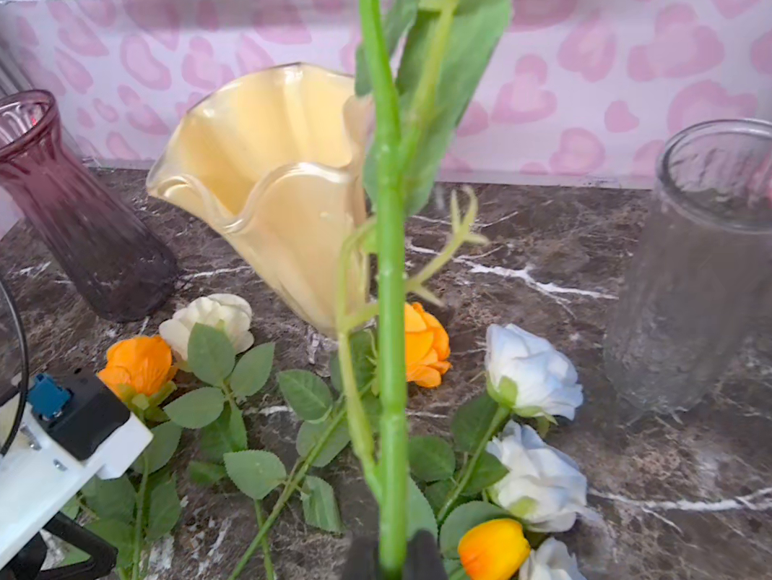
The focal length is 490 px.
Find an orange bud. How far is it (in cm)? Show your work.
Location: (496, 549)
Endpoints: (464, 569), (525, 539)
Span in pixels = sqrt((525 - 464)^2 + (569 - 539)^2) = 68 px
Physical span: about 4.3 cm
Distance = focal length * physical span / span in pixels = 490 * 4.3 / 68 = 31.0 cm
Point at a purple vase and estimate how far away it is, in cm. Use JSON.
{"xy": [19, 149], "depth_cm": 39.1}
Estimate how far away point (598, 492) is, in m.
0.356
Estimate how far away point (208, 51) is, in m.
0.601
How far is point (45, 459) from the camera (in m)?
0.233
